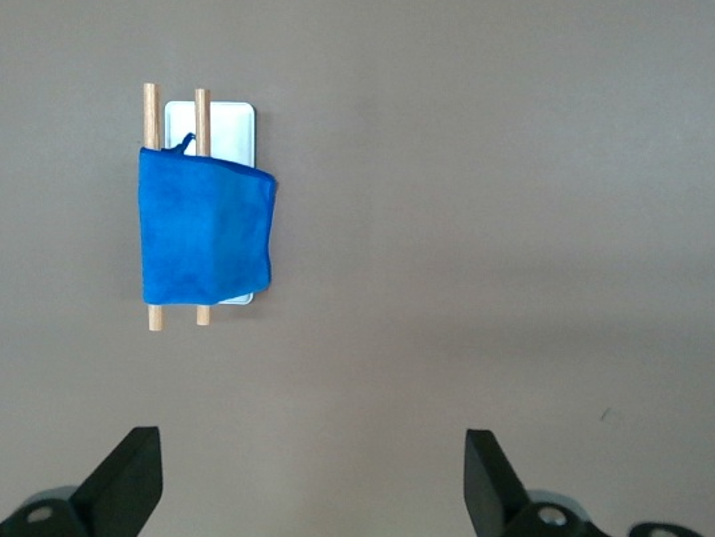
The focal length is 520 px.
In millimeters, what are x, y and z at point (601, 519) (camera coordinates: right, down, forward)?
(317, 326, 675)

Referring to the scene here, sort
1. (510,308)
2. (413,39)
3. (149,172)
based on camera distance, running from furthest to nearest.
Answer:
(510,308) > (413,39) > (149,172)

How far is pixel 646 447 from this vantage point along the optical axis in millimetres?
660

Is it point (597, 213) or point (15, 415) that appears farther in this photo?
point (15, 415)

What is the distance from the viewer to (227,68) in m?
0.605

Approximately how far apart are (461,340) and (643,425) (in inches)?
10.11

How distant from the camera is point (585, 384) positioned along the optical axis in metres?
0.650

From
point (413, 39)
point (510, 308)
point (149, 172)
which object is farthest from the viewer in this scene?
point (510, 308)

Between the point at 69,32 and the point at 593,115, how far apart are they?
627 mm

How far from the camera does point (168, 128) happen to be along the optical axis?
0.613 m

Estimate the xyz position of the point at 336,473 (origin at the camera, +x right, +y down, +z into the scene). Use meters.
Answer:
(-0.028, 0.268, 0.674)

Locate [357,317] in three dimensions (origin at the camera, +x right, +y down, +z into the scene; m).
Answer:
(0.000, 0.061, 0.644)

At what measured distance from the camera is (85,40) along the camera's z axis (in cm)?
60.2

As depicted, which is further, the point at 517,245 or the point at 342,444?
the point at 342,444

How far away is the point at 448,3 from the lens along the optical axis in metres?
0.589

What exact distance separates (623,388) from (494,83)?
40.7 cm

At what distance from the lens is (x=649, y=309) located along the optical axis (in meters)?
0.634

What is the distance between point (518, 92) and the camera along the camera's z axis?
601 millimetres

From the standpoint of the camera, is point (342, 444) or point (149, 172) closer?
point (149, 172)

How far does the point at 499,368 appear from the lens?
649mm

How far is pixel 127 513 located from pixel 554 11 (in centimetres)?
64.5

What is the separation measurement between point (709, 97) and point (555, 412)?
1.353 feet

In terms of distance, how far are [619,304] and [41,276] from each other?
28.50 inches
